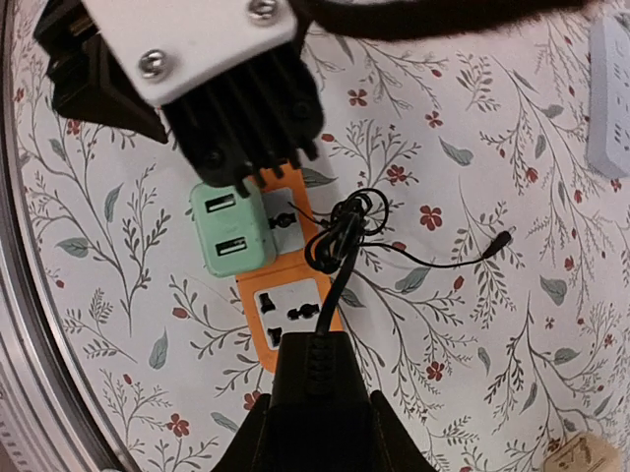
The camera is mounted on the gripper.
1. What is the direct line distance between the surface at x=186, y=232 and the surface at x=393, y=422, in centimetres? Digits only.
17.4
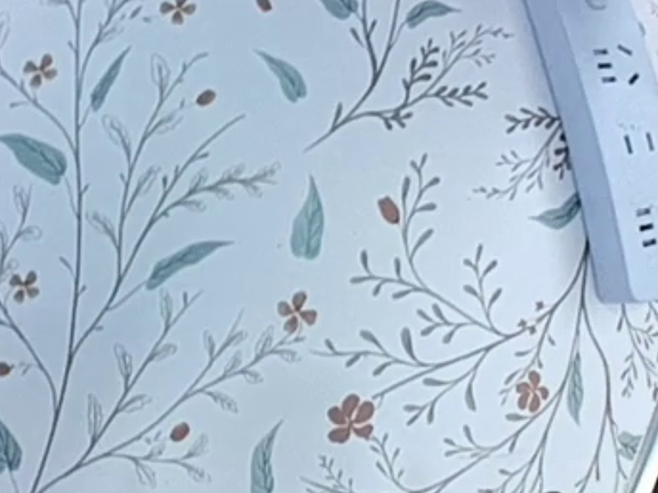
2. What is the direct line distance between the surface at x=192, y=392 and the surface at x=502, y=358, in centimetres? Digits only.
12.3
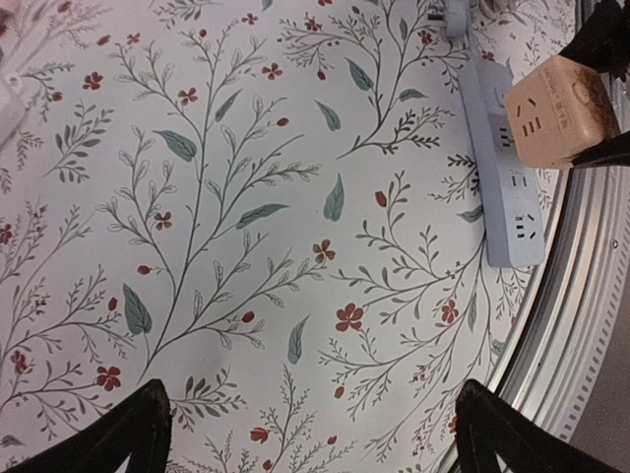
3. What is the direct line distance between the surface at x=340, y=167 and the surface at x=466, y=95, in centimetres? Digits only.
13.3
